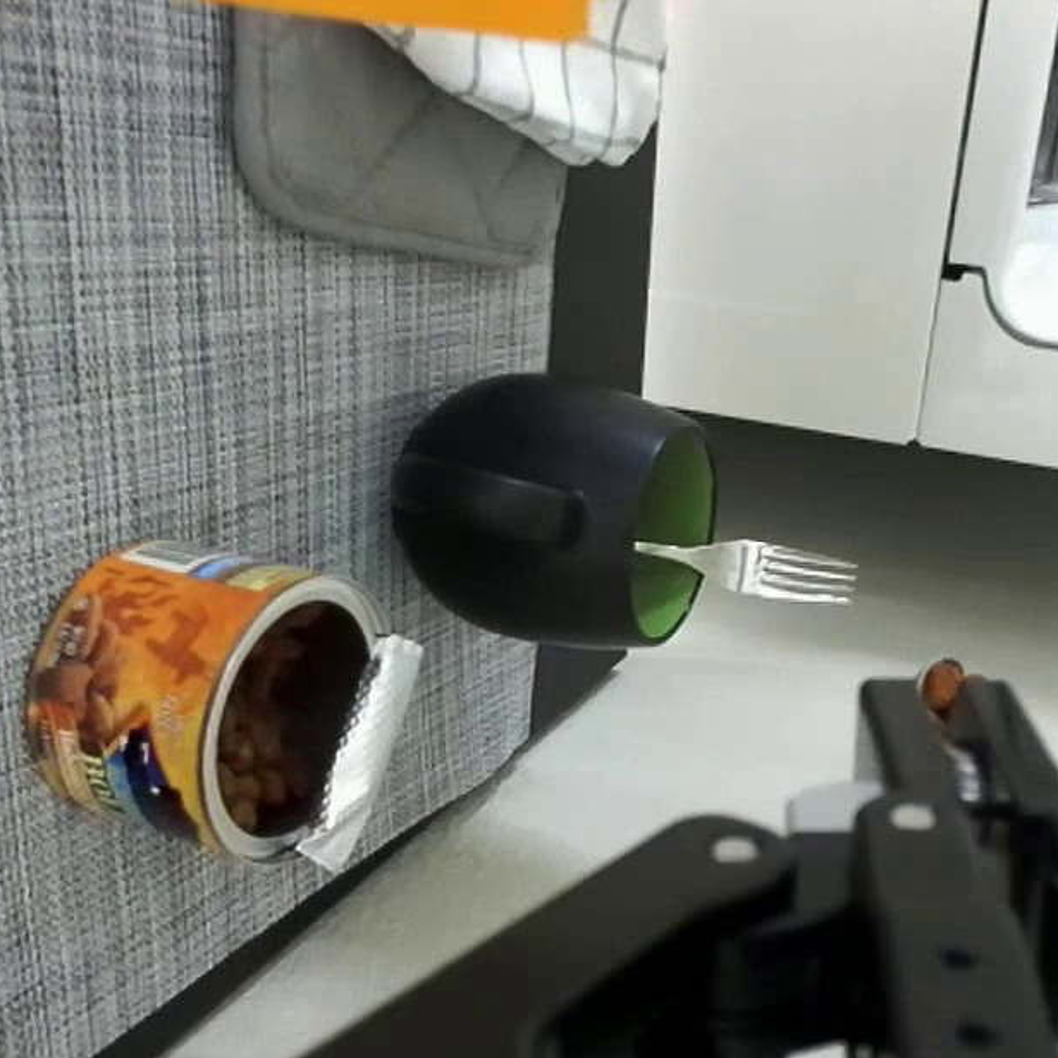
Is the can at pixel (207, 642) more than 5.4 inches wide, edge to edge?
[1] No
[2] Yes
[1]
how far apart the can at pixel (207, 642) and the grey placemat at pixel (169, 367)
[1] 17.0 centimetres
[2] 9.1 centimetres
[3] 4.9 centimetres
[2]
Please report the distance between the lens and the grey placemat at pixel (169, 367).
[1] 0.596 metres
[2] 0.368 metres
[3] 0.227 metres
[2]
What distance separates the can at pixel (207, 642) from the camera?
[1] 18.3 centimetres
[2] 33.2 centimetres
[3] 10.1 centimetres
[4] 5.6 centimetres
[2]
